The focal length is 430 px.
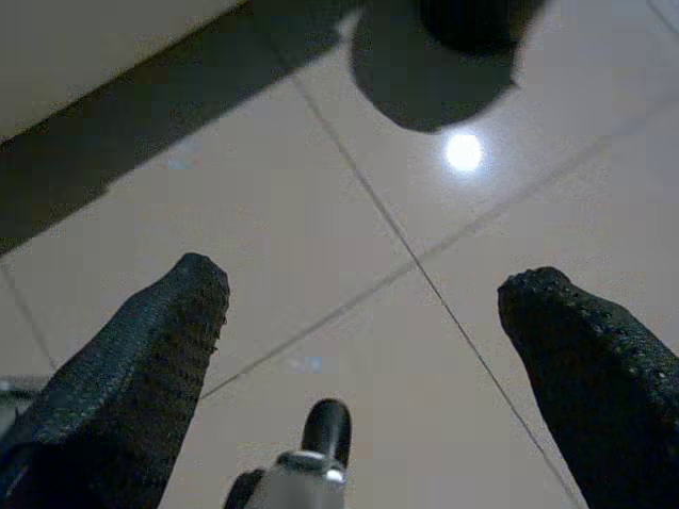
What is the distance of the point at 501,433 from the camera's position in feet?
2.107

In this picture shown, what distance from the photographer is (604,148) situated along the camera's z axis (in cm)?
71.3

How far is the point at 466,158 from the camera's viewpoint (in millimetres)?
694

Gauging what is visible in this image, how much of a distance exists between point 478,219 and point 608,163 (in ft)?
0.812

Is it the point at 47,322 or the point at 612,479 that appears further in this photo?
the point at 47,322

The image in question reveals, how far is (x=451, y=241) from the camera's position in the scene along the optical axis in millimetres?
681

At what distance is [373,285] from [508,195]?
265 millimetres

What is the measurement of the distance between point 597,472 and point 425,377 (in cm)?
60.9

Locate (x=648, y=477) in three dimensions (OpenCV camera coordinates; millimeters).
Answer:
(44, 32, 61)

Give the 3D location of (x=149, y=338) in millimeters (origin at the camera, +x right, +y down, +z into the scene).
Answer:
(-30, 13, 67)

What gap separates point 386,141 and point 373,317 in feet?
0.952

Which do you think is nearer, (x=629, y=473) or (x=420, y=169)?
(x=629, y=473)

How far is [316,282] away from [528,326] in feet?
1.923

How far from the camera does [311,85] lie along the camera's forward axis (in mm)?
717

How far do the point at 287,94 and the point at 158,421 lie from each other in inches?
28.17

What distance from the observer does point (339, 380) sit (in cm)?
64.9

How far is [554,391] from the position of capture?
0.082m

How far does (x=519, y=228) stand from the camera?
26.89 inches

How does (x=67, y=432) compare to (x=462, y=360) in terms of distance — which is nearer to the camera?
(x=67, y=432)

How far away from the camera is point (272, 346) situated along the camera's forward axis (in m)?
0.653

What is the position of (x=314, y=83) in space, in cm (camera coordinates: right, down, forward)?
(-4.2, -28.9, 71.7)
